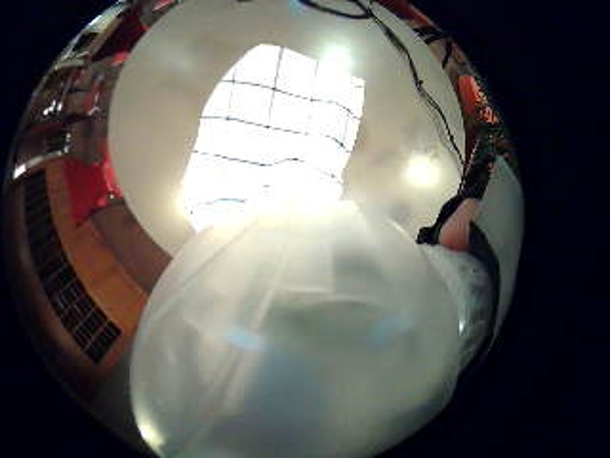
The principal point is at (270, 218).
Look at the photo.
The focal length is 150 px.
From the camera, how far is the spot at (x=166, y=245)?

0.334 metres.

